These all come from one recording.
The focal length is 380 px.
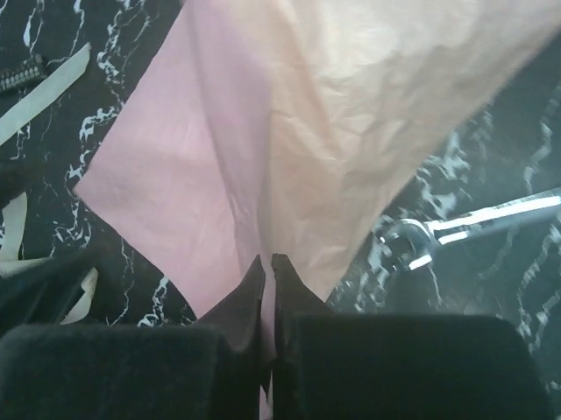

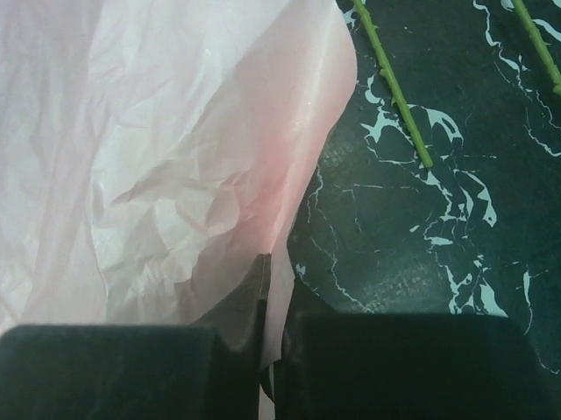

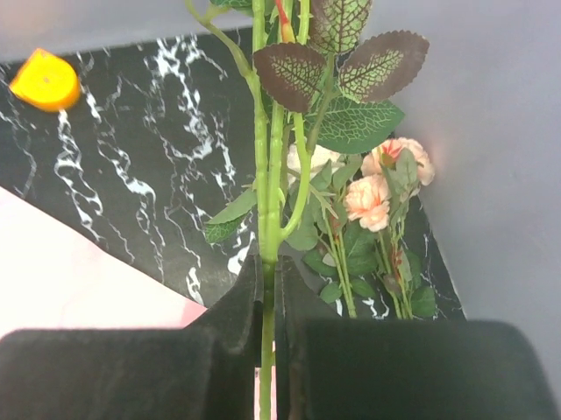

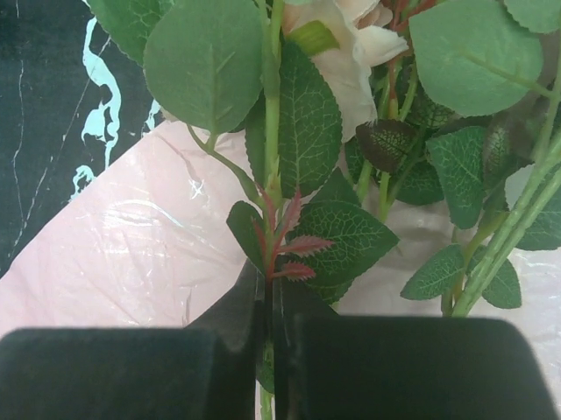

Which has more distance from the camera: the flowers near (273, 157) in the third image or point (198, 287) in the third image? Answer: Point (198, 287) in the third image.
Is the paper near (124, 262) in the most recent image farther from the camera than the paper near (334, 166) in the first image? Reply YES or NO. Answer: NO.
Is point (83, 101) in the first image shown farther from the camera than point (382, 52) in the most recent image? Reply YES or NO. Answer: YES.
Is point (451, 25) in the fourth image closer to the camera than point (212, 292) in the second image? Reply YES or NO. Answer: YES.
